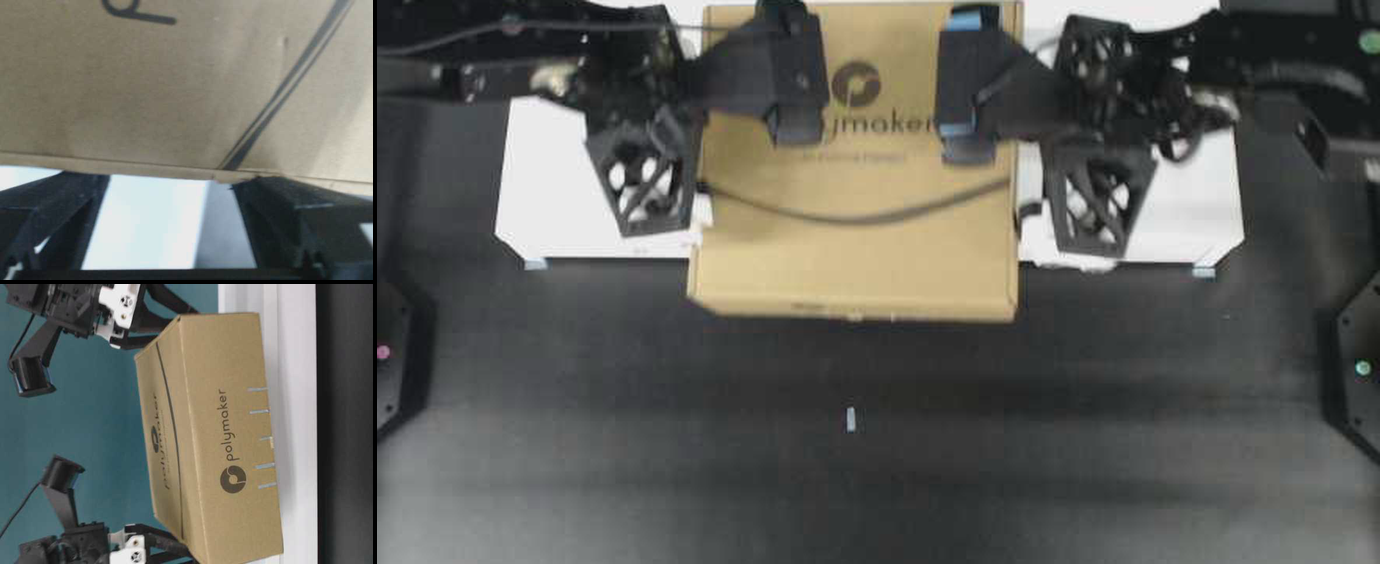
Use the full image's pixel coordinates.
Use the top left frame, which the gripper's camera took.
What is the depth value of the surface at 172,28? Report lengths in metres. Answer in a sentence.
Seen from the camera, the surface at 172,28 lies at a depth of 0.113 metres.

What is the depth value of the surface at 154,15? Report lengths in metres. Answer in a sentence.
Seen from the camera, the surface at 154,15 lies at a depth of 0.109 metres.

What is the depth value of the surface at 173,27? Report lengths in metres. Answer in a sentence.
Seen from the camera, the surface at 173,27 lies at a depth of 0.112 metres.

